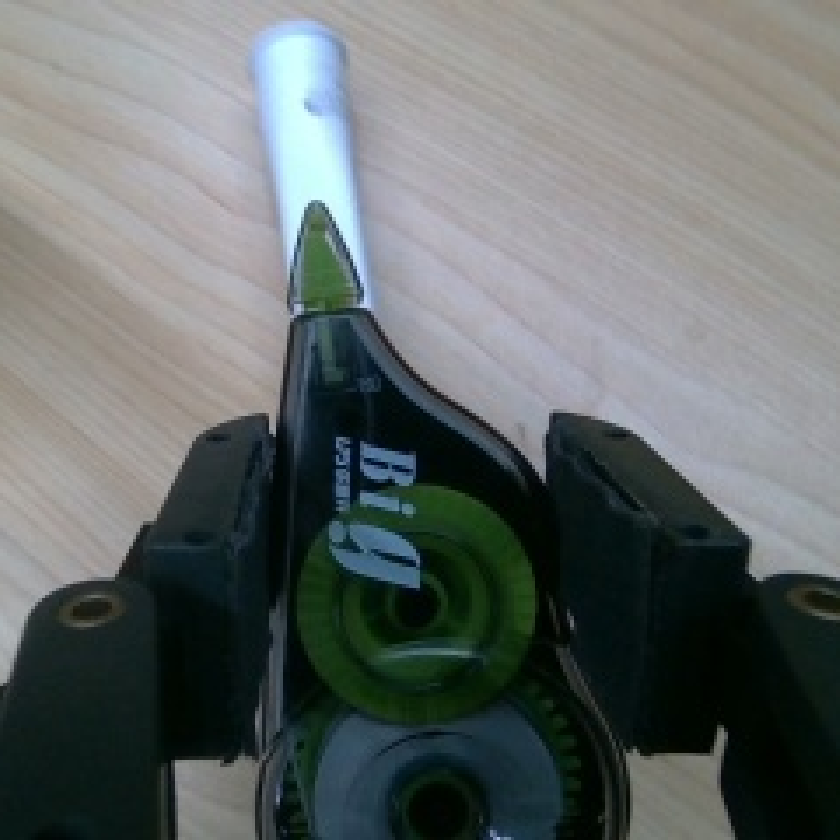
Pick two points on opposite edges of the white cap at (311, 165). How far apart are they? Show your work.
True span ≈ 2.0 cm
Edge pixels: (272, 170), (356, 161)
Span in pixels = √((356 − 272)² + (170 − 161)²) = 84 px
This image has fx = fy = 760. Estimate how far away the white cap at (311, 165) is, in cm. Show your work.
Depth = focal length × true span ÷ span in pixels = 760 × 2.0 ÷ 84 = 18.1 cm
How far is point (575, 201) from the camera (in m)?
0.20
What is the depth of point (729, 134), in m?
0.21
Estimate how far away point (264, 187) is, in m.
0.21
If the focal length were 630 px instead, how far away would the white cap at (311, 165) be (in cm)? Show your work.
Depth = focal length × true span ÷ span in pixels = 630 × 2.0 ÷ 84 = 15.0 cm
